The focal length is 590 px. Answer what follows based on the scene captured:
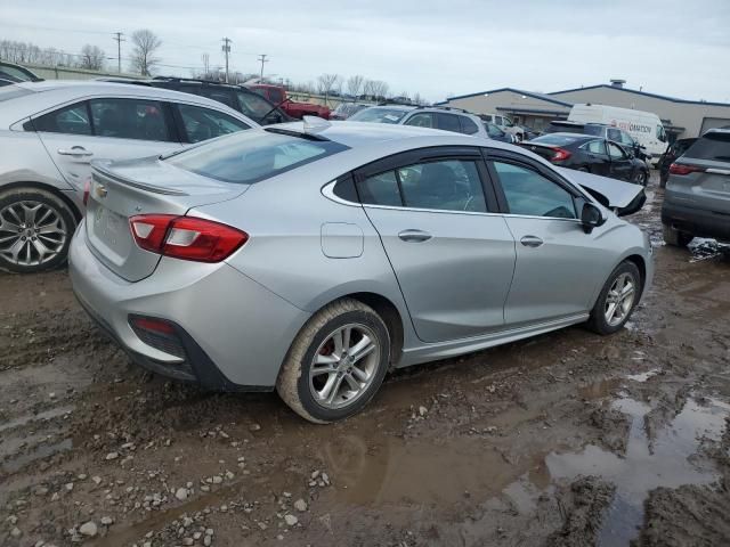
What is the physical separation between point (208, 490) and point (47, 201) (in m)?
3.53

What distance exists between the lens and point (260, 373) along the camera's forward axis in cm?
288

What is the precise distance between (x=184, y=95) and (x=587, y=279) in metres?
4.36

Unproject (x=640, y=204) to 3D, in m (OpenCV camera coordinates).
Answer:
(2.78, -0.70, 5.95)

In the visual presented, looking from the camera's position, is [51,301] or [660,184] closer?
[51,301]

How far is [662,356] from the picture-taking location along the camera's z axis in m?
4.76

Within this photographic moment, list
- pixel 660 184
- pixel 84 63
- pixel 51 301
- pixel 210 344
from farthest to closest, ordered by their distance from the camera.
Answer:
1. pixel 84 63
2. pixel 660 184
3. pixel 51 301
4. pixel 210 344

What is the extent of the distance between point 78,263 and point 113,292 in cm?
56

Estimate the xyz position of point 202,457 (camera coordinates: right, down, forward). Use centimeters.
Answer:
(-80, 91, 291)

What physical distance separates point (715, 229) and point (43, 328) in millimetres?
7786

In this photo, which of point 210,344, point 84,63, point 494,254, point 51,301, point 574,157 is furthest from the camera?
point 84,63

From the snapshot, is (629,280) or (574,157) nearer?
(629,280)

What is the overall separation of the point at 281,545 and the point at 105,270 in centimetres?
163

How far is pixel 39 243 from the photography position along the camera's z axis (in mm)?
5133

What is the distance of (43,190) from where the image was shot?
507cm

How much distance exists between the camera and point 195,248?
2668mm

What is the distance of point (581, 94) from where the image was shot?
53.9 m

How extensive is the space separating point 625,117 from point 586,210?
1105 inches

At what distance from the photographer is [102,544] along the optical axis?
2322 mm

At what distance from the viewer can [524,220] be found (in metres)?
3.97

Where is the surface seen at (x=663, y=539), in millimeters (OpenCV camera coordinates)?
(1330, 1188, 2631)

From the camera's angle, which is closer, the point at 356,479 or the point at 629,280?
the point at 356,479

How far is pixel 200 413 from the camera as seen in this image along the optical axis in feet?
10.7
